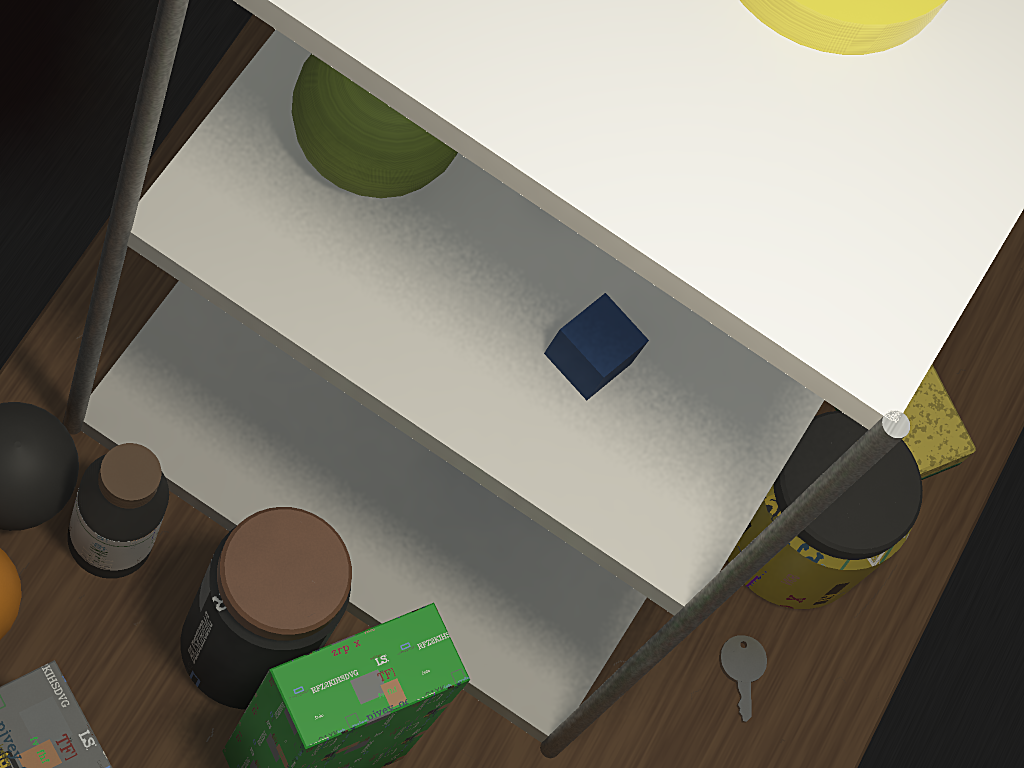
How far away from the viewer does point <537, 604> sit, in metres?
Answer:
about 1.41 m
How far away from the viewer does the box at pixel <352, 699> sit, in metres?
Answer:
about 1.21 m
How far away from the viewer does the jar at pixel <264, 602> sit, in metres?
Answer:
about 1.24 m
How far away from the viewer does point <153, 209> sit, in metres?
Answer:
about 1.17 m
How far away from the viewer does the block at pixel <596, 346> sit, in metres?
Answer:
about 1.17 m
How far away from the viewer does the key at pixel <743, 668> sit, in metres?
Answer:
about 1.44 m
